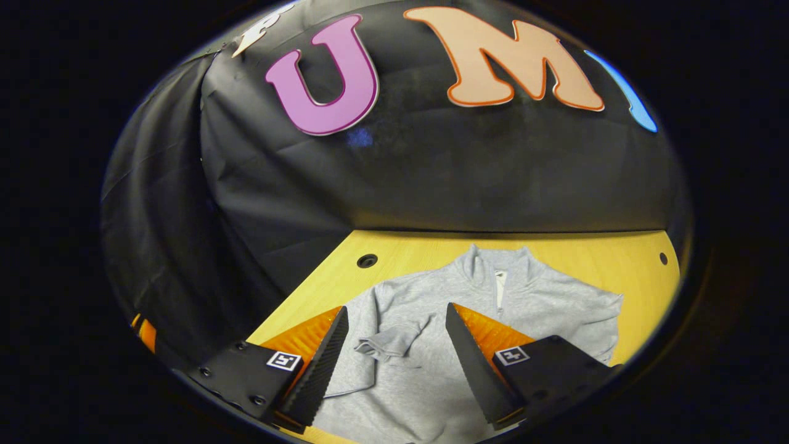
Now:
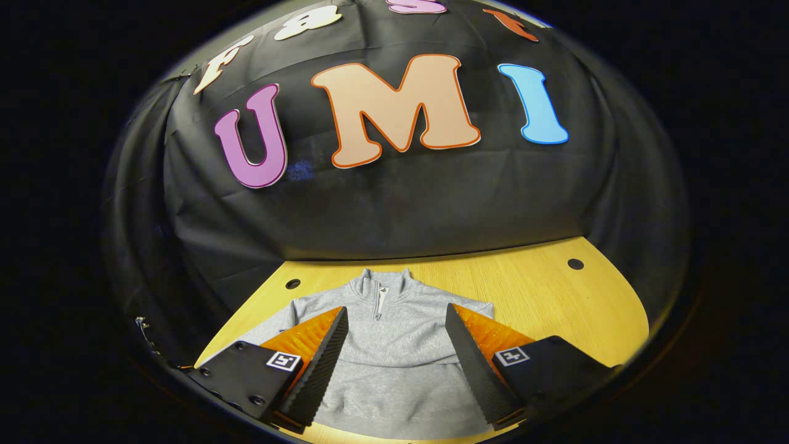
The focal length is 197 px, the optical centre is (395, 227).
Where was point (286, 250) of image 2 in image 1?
[357, 216]
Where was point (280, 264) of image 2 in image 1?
[347, 233]
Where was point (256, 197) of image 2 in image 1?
[324, 149]
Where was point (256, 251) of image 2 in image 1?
[317, 218]
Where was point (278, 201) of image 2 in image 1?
[354, 153]
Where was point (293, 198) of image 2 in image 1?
[381, 147]
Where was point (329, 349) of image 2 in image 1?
on the gripper
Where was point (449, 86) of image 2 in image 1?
out of view
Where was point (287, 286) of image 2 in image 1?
[359, 263]
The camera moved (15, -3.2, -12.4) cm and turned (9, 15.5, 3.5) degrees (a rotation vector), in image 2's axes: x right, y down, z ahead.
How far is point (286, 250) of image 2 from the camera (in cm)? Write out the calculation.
In image 1: (357, 216)
Lens distortion: too large to triangulate
Depth ~ 62.2 cm
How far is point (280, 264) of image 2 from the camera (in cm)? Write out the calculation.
In image 1: (347, 233)
Lens distortion: too large to triangulate
Depth ~ 68.5 cm
